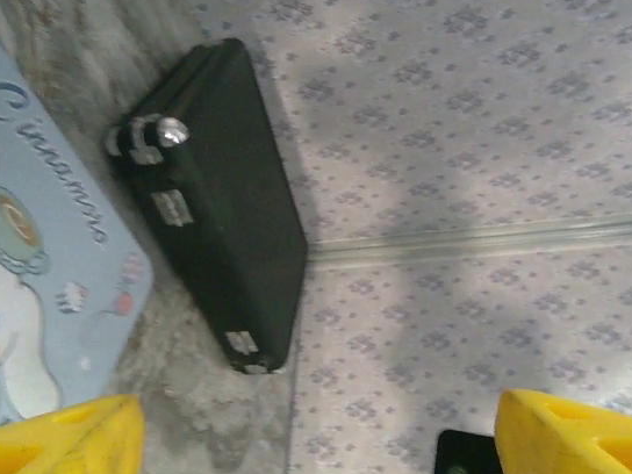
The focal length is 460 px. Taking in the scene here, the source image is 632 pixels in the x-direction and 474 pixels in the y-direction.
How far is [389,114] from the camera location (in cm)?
65.7

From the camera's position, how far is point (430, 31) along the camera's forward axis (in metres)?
0.553

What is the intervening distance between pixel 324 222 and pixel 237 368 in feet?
1.411

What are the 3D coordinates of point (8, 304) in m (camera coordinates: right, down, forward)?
(-0.114, 0.025, 0.166)

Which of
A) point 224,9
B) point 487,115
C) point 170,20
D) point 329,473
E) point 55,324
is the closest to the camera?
point 55,324

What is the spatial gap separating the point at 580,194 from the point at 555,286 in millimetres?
162

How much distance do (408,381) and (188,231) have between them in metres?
0.531

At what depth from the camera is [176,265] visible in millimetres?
402

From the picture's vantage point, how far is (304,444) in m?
0.740

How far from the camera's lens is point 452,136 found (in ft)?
2.244

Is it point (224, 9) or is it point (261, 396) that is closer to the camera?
point (224, 9)

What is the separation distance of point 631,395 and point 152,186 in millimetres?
728

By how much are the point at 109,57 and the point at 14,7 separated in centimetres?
8.5

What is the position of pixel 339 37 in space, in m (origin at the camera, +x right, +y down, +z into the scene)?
(0.029, -0.245, 0.565)

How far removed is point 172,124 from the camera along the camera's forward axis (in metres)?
0.322

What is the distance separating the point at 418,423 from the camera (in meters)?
0.719

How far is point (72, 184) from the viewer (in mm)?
201

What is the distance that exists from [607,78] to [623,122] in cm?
9.0

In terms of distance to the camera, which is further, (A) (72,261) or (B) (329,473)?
(B) (329,473)

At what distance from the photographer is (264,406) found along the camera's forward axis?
0.594 metres

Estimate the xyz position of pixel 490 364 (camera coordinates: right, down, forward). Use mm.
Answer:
(287, 209, 746)

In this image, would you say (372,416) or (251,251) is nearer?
(251,251)

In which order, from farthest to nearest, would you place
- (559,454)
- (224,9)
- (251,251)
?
(224,9) → (251,251) → (559,454)
